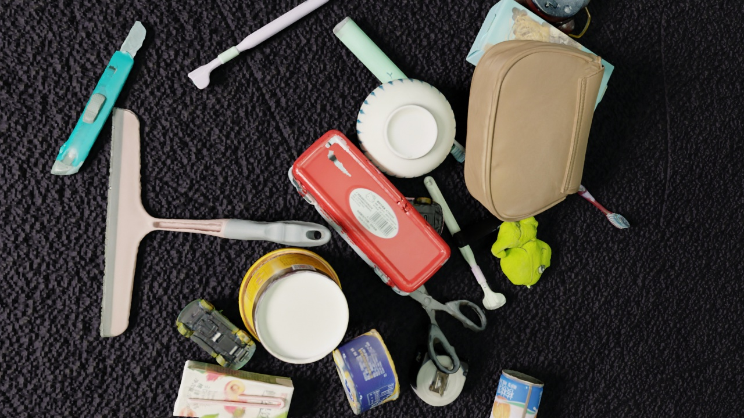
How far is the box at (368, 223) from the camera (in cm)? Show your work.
Edges: (306, 149), (430, 278)
Real size: about 20.3 cm
Apparent size = sqrt((430 - 306)^2 + (278 - 149)^2) = 179 px
Focal length: about 530 px
Depth = focal length * real size / apparent size = 530 * 20.3 / 179 = 60.1 cm
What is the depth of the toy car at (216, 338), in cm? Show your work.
Edges: (183, 308), (249, 360)
Real size: about 9.3 cm
Apparent size = sqrt((249 - 183)^2 + (360 - 308)^2) = 84 px
Depth = focal length * real size / apparent size = 530 * 9.3 / 84 = 58.7 cm
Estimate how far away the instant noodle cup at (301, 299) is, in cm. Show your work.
Edges: (293, 247), (294, 364)
Real size: about 12.5 cm
Apparent size = sqrt((294 - 293)^2 + (364 - 247)^2) = 117 px
Depth = focal length * real size / apparent size = 530 * 12.5 / 117 = 56.6 cm
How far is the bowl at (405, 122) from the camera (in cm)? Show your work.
Edges: (405, 78), (405, 178)
Real size: about 11.4 cm
Apparent size = 178 - 78 = 100 px
Depth = focal length * real size / apparent size = 530 * 11.4 / 100 = 60.4 cm
